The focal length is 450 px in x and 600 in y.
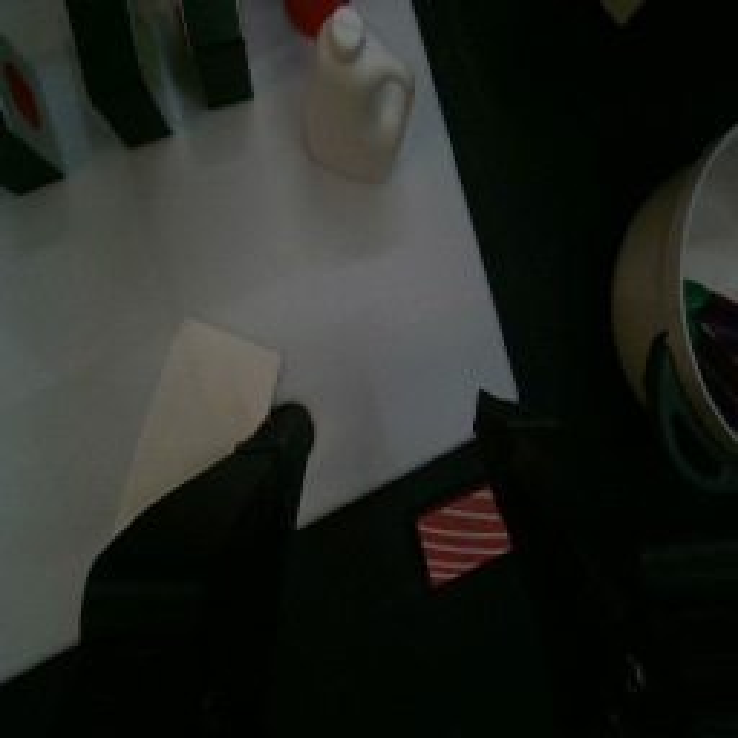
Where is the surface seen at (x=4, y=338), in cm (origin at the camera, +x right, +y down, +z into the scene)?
(-15.4, -0.9, 18.8)

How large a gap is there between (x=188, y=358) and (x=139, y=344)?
0.022m

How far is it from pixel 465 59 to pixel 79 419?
8.71 inches

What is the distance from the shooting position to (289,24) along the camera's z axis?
21.2cm

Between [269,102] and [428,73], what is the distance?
7.8 centimetres

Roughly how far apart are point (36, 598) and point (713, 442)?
0.282 metres

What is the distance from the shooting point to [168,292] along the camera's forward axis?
0.197 meters

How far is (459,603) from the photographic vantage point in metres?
0.207

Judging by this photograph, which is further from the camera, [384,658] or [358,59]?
[384,658]

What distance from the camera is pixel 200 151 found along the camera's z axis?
20.3 centimetres

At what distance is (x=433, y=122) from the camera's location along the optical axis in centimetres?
21.9

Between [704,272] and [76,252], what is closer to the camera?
[76,252]

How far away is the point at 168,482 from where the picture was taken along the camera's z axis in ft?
0.624

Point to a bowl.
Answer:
[693,318]

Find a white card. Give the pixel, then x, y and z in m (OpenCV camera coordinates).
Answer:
(206, 405), at (-0.071, 0.012, 0.194)

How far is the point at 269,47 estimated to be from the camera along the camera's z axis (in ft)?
0.689

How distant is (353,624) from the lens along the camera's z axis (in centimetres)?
20.2

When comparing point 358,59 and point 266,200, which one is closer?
point 358,59

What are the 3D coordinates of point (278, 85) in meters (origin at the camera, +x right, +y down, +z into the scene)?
(-0.043, -0.098, 0.209)
